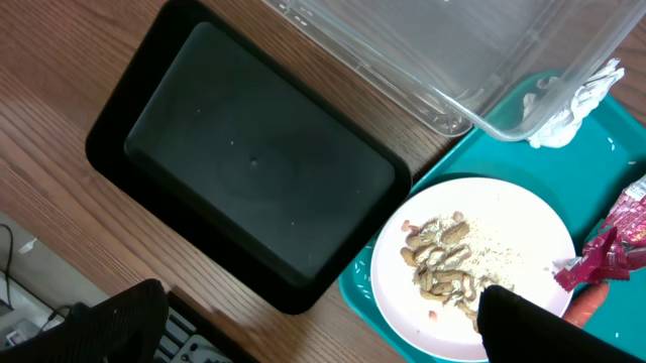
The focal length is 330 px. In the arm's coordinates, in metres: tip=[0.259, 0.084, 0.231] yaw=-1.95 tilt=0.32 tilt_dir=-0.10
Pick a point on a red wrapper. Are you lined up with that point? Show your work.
Red wrapper: at (613, 256)
Where the gripper would land: (344, 181)
Offset right in the image ≈ 0.244 m
Offset up in the image ≈ -0.058 m
Image right, in the arm's axes = (cos(yaw), sin(yaw)) = (cos(-1.95), sin(-1.95)) = (-0.370, -0.929)
Image up, in the arm's axes = (-sin(yaw), cos(yaw)) = (0.929, -0.370)
Move = offset right · image right + offset up · image up = 0.244 · (-0.370, -0.929) + (-0.058) · (0.929, -0.370) = (-0.144, -0.205) m
Goal = tip + move = (0.259, 0.084) + (-0.144, -0.205) = (0.115, -0.121) m
Distance to move = √((-0.144)² + (-0.205)²) = 0.251 m
Lined up (within 0.02 m)? 0.251 ≥ 0.02, so no
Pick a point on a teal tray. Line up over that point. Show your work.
Teal tray: at (577, 175)
Where the gripper would land: (344, 181)
Offset right in the image ≈ 0.219 m
Offset up in the image ≈ 0.012 m
Image right, in the arm's axes = (cos(yaw), sin(yaw)) = (cos(-1.95), sin(-1.95)) = (-0.370, -0.929)
Image up, in the arm's axes = (-sin(yaw), cos(yaw)) = (0.929, -0.370)
Move = offset right · image right + offset up · image up = 0.219 · (-0.370, -0.929) + 0.012 · (0.929, -0.370) = (-0.070, -0.208) m
Goal = tip + move = (0.259, 0.084) + (-0.070, -0.208) = (0.189, -0.124) m
Distance to move = √((-0.070)² + (-0.208)²) = 0.219 m
Lined up already (within 0.02 m)? 0.219 ≥ 0.02, so no
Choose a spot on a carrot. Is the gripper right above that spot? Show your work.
Carrot: at (588, 301)
Where the gripper would land: (344, 181)
Offset right in the image ≈ 0.234 m
Offset up in the image ≈ -0.106 m
Image right, in the arm's axes = (cos(yaw), sin(yaw)) = (cos(-1.95), sin(-1.95)) = (-0.370, -0.929)
Image up, in the arm's axes = (-sin(yaw), cos(yaw)) = (0.929, -0.370)
Move = offset right · image right + offset up · image up = 0.234 · (-0.370, -0.929) + (-0.106) · (0.929, -0.370) = (-0.185, -0.178) m
Goal = tip + move = (0.259, 0.084) + (-0.185, -0.178) = (0.074, -0.094) m
Distance to move = √((-0.185)² + (-0.178)²) = 0.257 m
Lined up (within 0.02 m)? 0.257 ≥ 0.02, so no
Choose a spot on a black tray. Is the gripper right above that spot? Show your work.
Black tray: at (243, 160)
Where the gripper would land: (344, 181)
Offset right in the image ≈ -0.102 m
Offset up in the image ≈ 0.019 m
Image right, in the arm's axes = (cos(yaw), sin(yaw)) = (cos(-1.95), sin(-1.95)) = (-0.370, -0.929)
Image up, in the arm's axes = (-sin(yaw), cos(yaw)) = (0.929, -0.370)
Move = offset right · image right + offset up · image up = -0.102 · (-0.370, -0.929) + 0.019 · (0.929, -0.370) = (0.055, 0.088) m
Goal = tip + move = (0.259, 0.084) + (0.055, 0.088) = (0.314, 0.172) m
Distance to move = √(0.055² + 0.088²) = 0.104 m
Lined up (within 0.02 m)? 0.104 ≥ 0.02, so no
